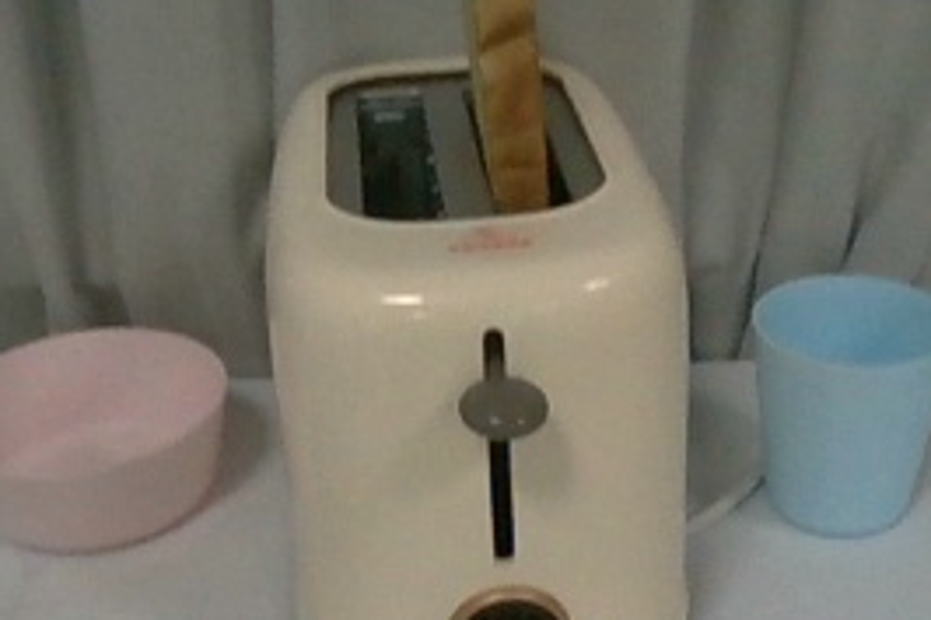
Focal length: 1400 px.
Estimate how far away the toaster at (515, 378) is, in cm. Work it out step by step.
Physical size ~ 12.4 cm
Edges: (279, 398), (687, 364)
Apparent size = sqrt((687 - 279)**2 + (398 - 364)**2) = 409 px
Distance from the camera = focal length * physical size / apparent size = 1400 * 12.4 / 409 = 42.4 cm
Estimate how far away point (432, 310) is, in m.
0.39
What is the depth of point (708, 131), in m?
0.59
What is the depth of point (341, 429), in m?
0.41
